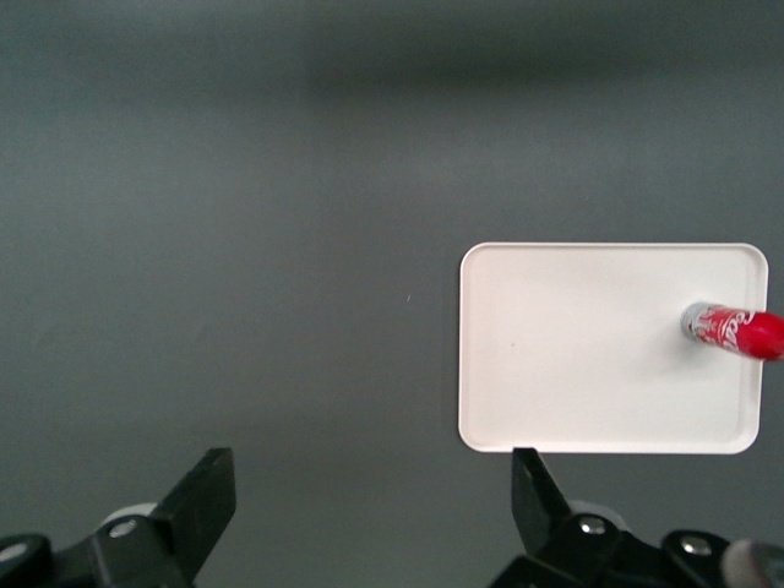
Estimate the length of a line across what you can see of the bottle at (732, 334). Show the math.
True span ≈ 4.7 cm
Opposite edges: (730, 351), (736, 308)
Span in the image = √((736 − 730)² + (351 − 308)²) = 43 px
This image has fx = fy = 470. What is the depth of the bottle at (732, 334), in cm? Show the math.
Distance = focal length × true span ÷ span in the image = 470 × 4.7 ÷ 43 = 51.4 cm
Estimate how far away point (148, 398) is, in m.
0.626
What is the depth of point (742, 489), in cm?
61.1
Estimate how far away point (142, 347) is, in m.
0.621
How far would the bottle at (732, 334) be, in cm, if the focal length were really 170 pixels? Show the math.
Distance = focal length × true span ÷ span in the image = 170 × 4.7 ÷ 43 = 18.6 cm
